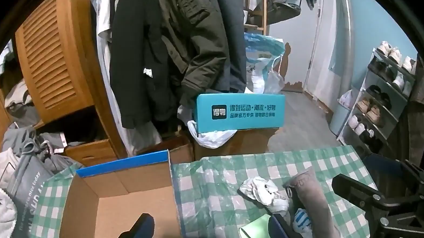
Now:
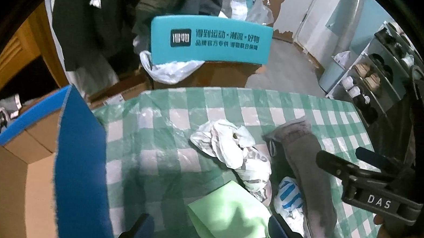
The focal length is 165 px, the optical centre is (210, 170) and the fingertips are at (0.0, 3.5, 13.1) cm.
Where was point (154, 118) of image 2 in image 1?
[214, 176]
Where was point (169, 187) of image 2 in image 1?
[229, 218]
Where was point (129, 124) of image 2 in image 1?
[197, 179]
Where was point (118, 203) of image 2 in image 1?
[194, 229]
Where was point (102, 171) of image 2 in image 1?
[180, 209]
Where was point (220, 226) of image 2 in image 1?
out of view
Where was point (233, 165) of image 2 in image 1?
[266, 203]
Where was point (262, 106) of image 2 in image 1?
[281, 164]
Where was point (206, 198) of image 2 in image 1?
[251, 224]
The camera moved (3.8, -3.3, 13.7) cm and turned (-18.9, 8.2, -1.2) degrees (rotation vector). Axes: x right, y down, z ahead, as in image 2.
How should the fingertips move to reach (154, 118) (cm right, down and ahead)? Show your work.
In image 1: (214, 176)
Lens distortion: too large to triangulate
Depth by eye ≈ 22.1 cm
Right of the camera ≈ -8.1 cm
Down from the camera ≈ -7.4 cm
Offset = (right, down, depth) - fingertips = (-8.1, -7.4, 22.1) - (0.0, 3.5, 13.1) = (-8.1, -10.9, 9.0) cm
If I closed now, would that point be between the fingertips? no
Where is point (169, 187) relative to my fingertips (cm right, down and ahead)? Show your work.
In image 1: (229, 218)
Lens distortion: small
Corrected for the turn = (229, 218) rotated by (18.9, -8.2, 1.2) degrees = (204, 162)
Shift in x = 204 - 169 = 35 px
Pixels from centre = 204 - 210 = -6 px
Depth = (focal length × move right - pixels from centre × move ahead) / shift = (165 × 3.8 - (-6) × 13.7) / 35 = (627 - (-82.2)) / 35 = 709.2 / 35 = 20.3 cm
Right of the camera ≈ -5.2 cm
Down from the camera ≈ 2.3 cm
Offset = (right, down, depth) - fingertips = (-5.2, 2.3, 20.3) - (0.0, 3.5, 13.1) = (-5.2, -1.2, 7.2) cm
If I closed now, would that point be between the fingertips? no
